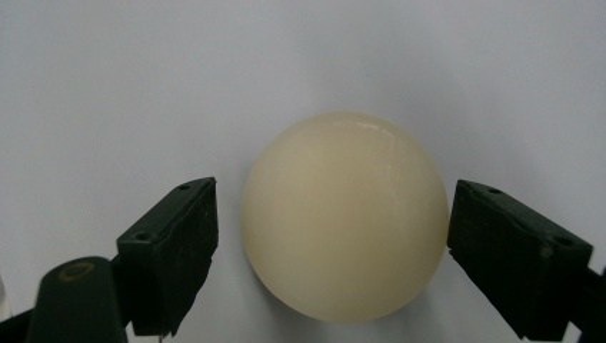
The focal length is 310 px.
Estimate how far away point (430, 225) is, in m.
0.090
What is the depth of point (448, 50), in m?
0.137
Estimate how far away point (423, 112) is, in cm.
13.3
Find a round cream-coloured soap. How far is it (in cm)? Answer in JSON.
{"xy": [346, 207], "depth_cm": 8.8}
